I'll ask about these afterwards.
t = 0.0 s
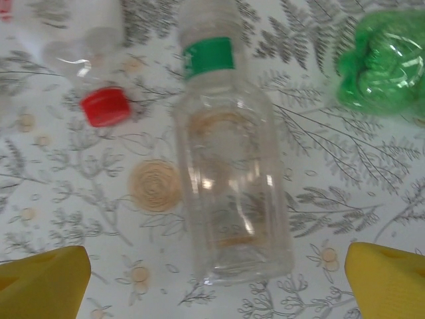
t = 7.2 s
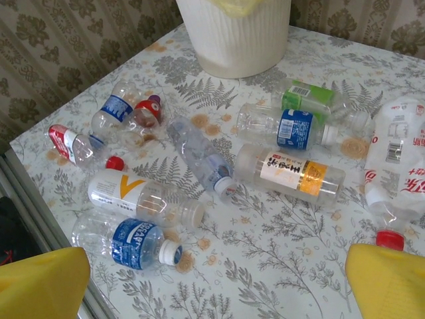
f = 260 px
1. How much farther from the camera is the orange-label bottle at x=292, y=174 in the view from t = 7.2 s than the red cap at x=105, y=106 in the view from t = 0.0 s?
19.5 cm
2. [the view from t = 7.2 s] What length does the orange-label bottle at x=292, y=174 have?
approximately 14.6 cm
